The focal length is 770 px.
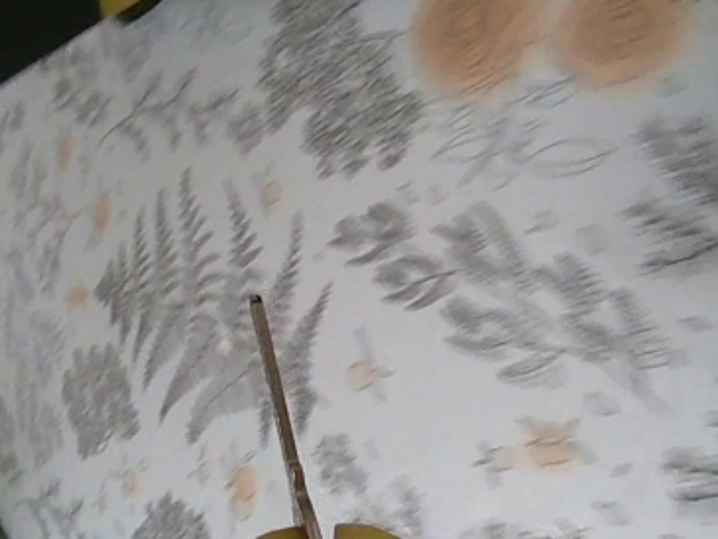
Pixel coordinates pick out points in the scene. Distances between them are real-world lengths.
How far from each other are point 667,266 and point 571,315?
0.081 feet

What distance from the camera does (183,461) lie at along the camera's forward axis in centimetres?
29.0

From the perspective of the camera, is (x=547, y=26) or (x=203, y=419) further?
(x=203, y=419)

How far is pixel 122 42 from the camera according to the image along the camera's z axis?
34.8 cm

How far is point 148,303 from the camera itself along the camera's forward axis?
0.316 m

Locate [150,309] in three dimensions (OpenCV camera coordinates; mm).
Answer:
(-87, 17, 314)

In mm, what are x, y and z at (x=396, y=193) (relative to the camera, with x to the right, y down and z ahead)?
(10, -22, 222)

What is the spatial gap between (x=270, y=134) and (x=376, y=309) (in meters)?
0.079

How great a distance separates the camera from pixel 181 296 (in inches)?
11.71

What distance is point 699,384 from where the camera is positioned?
16.0 cm

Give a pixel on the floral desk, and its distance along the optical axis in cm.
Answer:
[699, 296], 16.1 cm

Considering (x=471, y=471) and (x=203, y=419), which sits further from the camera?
(x=203, y=419)

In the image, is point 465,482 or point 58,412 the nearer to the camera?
point 465,482

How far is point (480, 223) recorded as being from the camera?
200 mm

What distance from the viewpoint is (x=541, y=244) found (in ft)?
0.615

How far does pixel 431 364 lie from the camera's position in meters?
0.209

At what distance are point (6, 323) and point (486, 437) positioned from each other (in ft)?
1.080

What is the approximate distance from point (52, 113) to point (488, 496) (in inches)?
12.53

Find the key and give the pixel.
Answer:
(282, 414)
